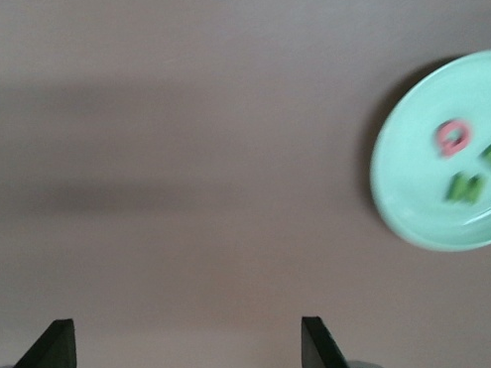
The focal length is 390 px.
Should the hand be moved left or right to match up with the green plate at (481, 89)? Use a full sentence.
To grasp the green plate at (481, 89), the jaws have to slide right.
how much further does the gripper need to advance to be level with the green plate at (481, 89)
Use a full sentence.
The gripper's remaining advance to be level with the green plate at (481, 89) is 8.5 in.
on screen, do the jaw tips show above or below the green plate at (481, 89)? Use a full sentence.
The jaw tips appear below the green plate at (481, 89) in the picture.
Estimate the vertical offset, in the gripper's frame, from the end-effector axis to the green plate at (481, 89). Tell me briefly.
Move the gripper 5.0 in up.
